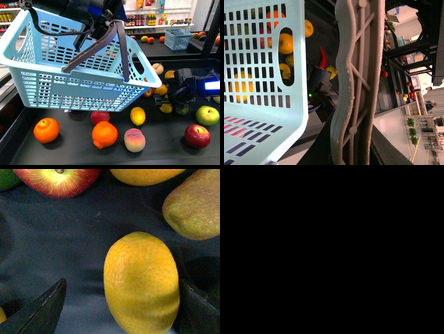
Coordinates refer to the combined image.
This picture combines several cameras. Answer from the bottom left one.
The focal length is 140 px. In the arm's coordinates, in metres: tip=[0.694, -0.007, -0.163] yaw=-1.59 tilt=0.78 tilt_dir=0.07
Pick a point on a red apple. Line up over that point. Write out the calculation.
Red apple: pixel (56, 180)
Going straight down, the gripper lands at: (120, 283)
Error right in the picture ≈ -0.049 m
Error up in the picture ≈ 0.077 m
Picture right, in the arm's axes = (cos(yaw), sin(yaw)) = (cos(-1.59), sin(-1.59)) = (-0.019, -1.000)
Picture up, in the arm's axes = (-sin(yaw), cos(yaw)) = (1.000, -0.019)
Move = error right * picture right + error up * picture up = -0.049 * (-0.019, -1.000) + 0.077 * (1.000, -0.019) = (0.078, 0.048) m
New position = tip + move = (0.694, -0.007) + (0.078, 0.048) = (0.772, 0.041) m
Length of the move = sqrt(0.078^2 + 0.048^2) = 0.092 m
Lined up before the move (within 0.02 m)? 0.092 >= 0.02, so no
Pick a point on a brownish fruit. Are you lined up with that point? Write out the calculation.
Brownish fruit: pixel (194, 207)
Going straight down, the gripper lands at: (120, 283)
Error right in the picture ≈ 0.053 m
Error up in the picture ≈ 0.054 m
Picture right, in the arm's axes = (cos(yaw), sin(yaw)) = (cos(-1.59), sin(-1.59)) = (-0.019, -1.000)
Picture up, in the arm's axes = (-sin(yaw), cos(yaw)) = (1.000, -0.019)
Move = error right * picture right + error up * picture up = 0.053 * (-0.019, -1.000) + 0.054 * (1.000, -0.019) = (0.053, -0.054) m
New position = tip + move = (0.694, -0.007) + (0.053, -0.054) = (0.747, -0.061) m
Length of the move = sqrt(0.053^2 + (-0.054)^2) = 0.076 m
Lined up (within 0.02 m)? 0.076 >= 0.02, so no
